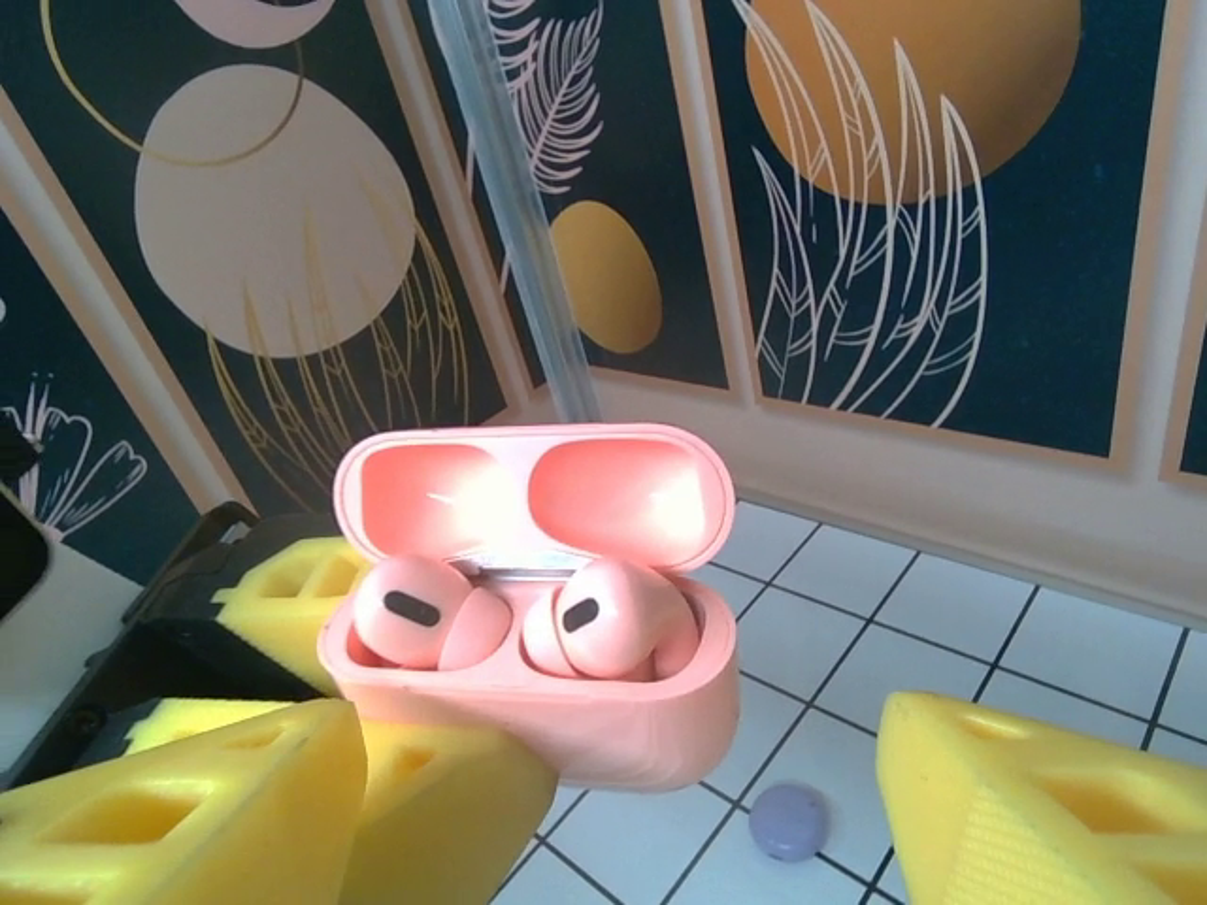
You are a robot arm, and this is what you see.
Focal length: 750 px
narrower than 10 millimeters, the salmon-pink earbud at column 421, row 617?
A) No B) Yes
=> A)
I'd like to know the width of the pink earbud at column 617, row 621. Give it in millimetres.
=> 15 millimeters
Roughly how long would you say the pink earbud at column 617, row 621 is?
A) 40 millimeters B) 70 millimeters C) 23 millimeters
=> C)
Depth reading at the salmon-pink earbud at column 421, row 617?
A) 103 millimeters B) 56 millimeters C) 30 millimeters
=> A)
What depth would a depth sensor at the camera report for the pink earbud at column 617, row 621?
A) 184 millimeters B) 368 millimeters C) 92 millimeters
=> C)
